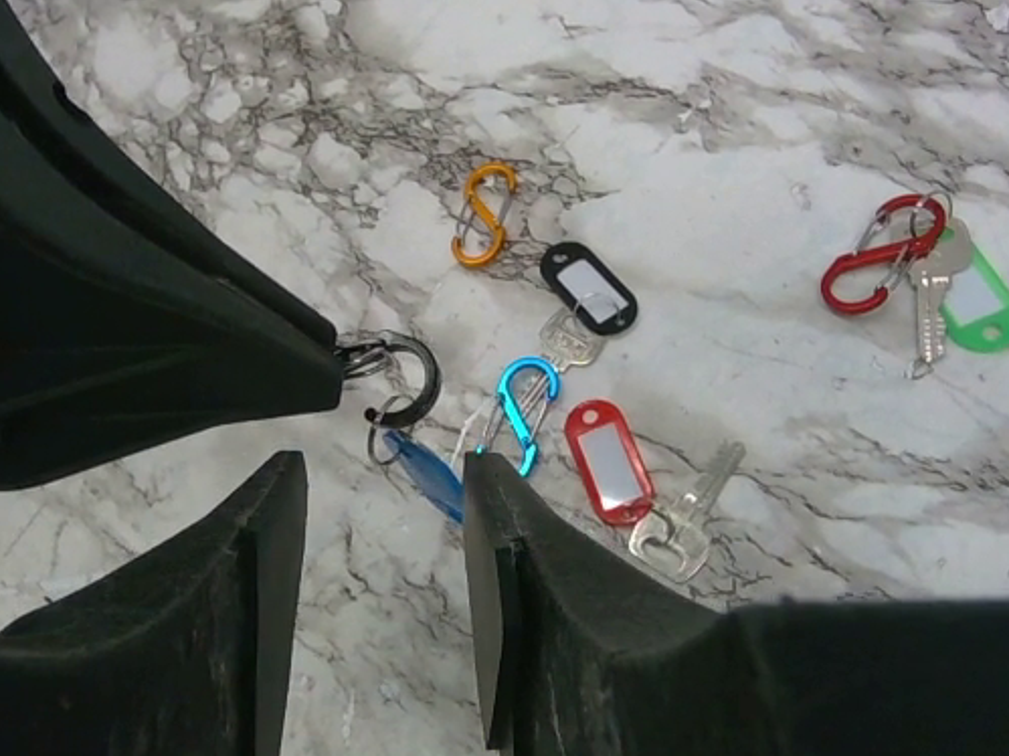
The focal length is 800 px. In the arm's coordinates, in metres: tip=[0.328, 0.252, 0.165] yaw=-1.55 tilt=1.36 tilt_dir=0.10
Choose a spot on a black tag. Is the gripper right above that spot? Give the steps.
Black tag: at (585, 284)
Going straight down, the gripper lands at: (542, 601)
Offset right in the image ≈ 0.028 m
Offset up in the image ≈ 0.118 m
Image right, in the arm's axes = (cos(yaw), sin(yaw)) = (cos(-1.55), sin(-1.55)) = (0.021, -1.000)
Image up, in the arm's axes = (-sin(yaw), cos(yaw)) = (1.000, 0.021)
Move = offset right × image right + offset up × image up = 0.028 × (0.021, -1.000) + 0.118 × (1.000, 0.021) = (0.119, -0.026) m
New position = tip + move = (0.328, 0.252) + (0.119, -0.026) = (0.447, 0.226) m
Length of the move = √(0.119² + (-0.026)²) = 0.122 m
Lined up (within 0.02 m)? 0.122 ≥ 0.02, so no
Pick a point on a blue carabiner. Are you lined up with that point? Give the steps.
Blue carabiner: at (512, 413)
Going straight down, the gripper lands at: (542, 601)
Offset right in the image ≈ -0.005 m
Offset up in the image ≈ 0.068 m
Image right, in the arm's axes = (cos(yaw), sin(yaw)) = (cos(-1.55), sin(-1.55)) = (0.021, -1.000)
Image up, in the arm's axes = (-sin(yaw), cos(yaw)) = (1.000, 0.021)
Move = offset right × image right + offset up × image up = -0.005 × (0.021, -1.000) + 0.068 × (1.000, 0.021) = (0.068, 0.006) m
New position = tip + move = (0.328, 0.252) + (0.068, 0.006) = (0.396, 0.258) m
Length of the move = √(0.068² + 0.006²) = 0.068 m
Lined up (within 0.02 m)? 0.068 ≥ 0.02, so no
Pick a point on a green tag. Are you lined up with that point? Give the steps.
Green tag: at (985, 314)
Going straight down, the gripper lands at: (542, 601)
Offset right in the image ≈ 0.157 m
Offset up in the image ≈ 0.079 m
Image right, in the arm's axes = (cos(yaw), sin(yaw)) = (cos(-1.55), sin(-1.55)) = (0.021, -1.000)
Image up, in the arm's axes = (-sin(yaw), cos(yaw)) = (1.000, 0.021)
Move = offset right × image right + offset up × image up = 0.157 × (0.021, -1.000) + 0.079 × (1.000, 0.021) = (0.082, -0.155) m
New position = tip + move = (0.328, 0.252) + (0.082, -0.155) = (0.410, 0.097) m
Length of the move = √(0.082² + (-0.155)²) = 0.175 m
Lined up (within 0.02 m)? 0.175 ≥ 0.02, so no
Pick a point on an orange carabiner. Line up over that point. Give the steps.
Orange carabiner: at (478, 211)
Going straight down, the gripper lands at: (542, 601)
Offset right in the image ≈ -0.013 m
Offset up in the image ≈ 0.164 m
Image right, in the arm's axes = (cos(yaw), sin(yaw)) = (cos(-1.55), sin(-1.55)) = (0.021, -1.000)
Image up, in the arm's axes = (-sin(yaw), cos(yaw)) = (1.000, 0.021)
Move = offset right × image right + offset up × image up = -0.013 × (0.021, -1.000) + 0.164 × (1.000, 0.021) = (0.164, 0.016) m
New position = tip + move = (0.328, 0.252) + (0.164, 0.016) = (0.492, 0.268) m
Length of the move = √(0.164² + 0.016²) = 0.165 m
Already lined up (within 0.02 m)? 0.165 ≥ 0.02, so no
